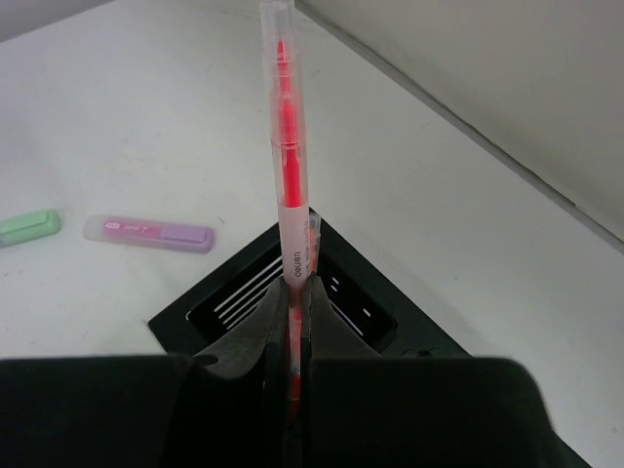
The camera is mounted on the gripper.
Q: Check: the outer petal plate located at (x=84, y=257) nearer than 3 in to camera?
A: I can't find the outer petal plate in this picture.
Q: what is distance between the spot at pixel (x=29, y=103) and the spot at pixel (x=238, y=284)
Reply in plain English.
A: Approximately 16 in.
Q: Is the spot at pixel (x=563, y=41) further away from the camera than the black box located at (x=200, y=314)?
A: Yes.
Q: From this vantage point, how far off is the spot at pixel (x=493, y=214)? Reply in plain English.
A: 15 in from the camera.
